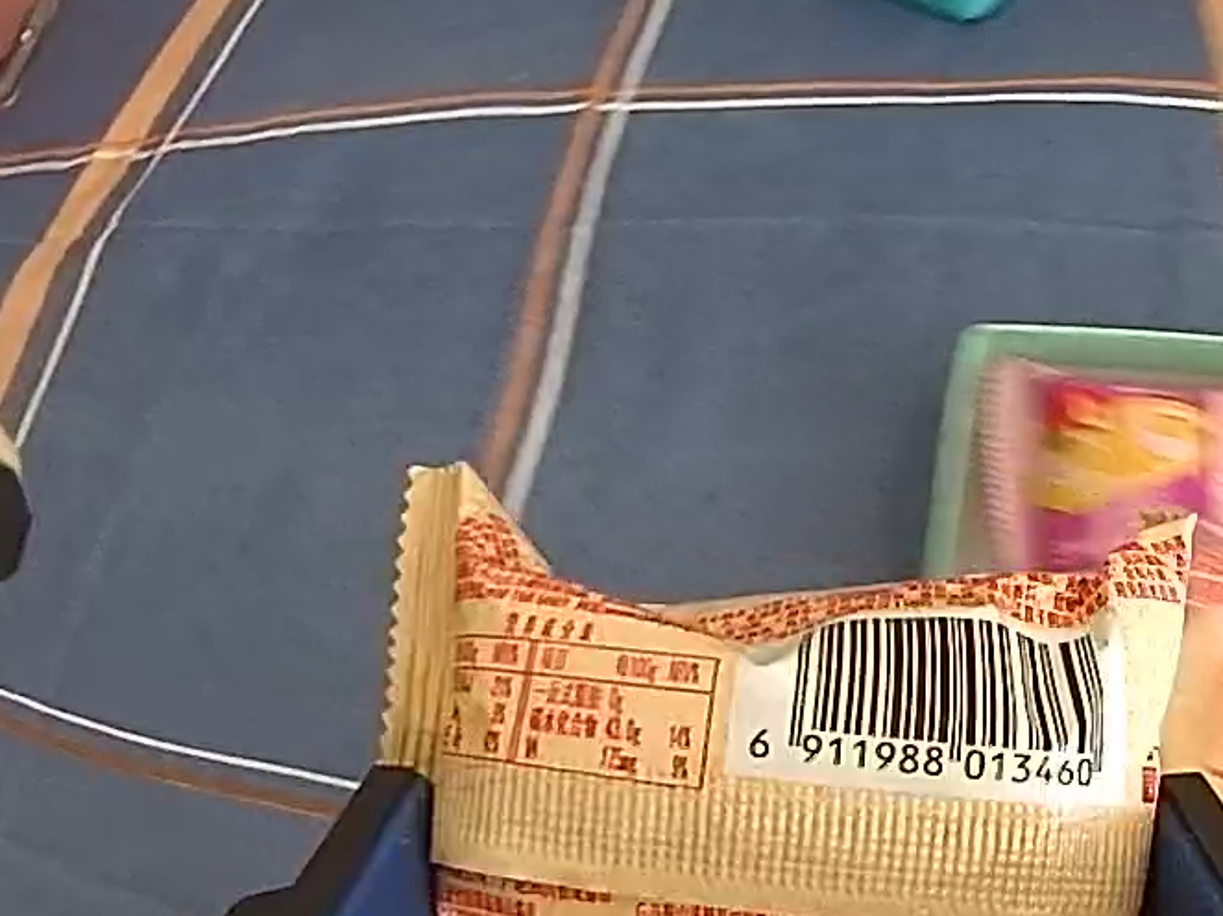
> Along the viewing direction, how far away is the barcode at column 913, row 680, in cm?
Roughly 10.7 centimetres.
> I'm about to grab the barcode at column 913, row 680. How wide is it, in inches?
Maybe 0.5 inches.
